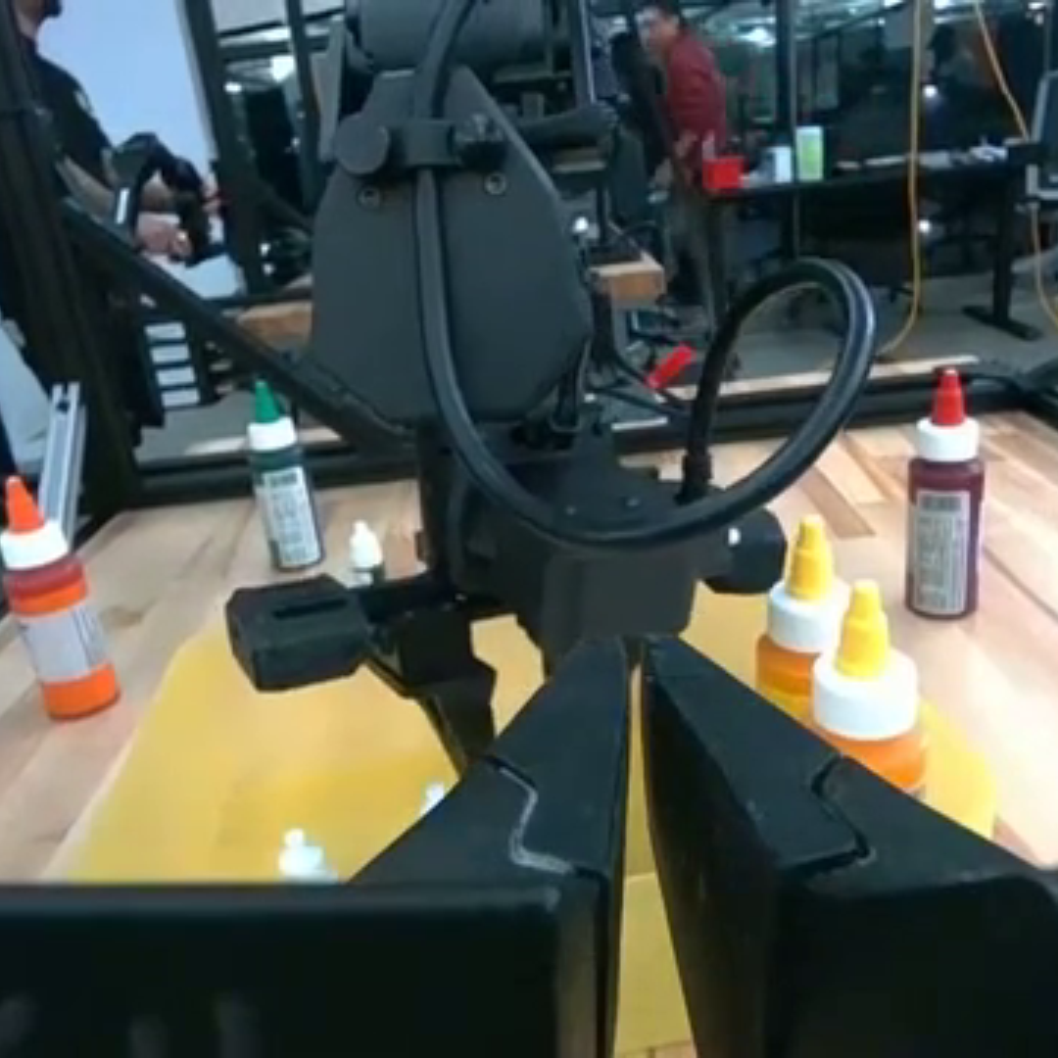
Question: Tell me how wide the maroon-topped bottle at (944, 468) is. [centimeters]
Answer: Approximately 3.3 cm.

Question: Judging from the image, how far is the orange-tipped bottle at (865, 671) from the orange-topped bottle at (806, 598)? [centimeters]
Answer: Approximately 4.6 cm.

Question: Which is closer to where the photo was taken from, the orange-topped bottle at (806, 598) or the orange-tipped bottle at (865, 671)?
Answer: The orange-tipped bottle.

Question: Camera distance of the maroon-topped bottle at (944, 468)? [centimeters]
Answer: Approximately 44.4 cm.

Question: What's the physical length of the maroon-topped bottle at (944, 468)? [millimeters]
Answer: Approximately 119 mm.

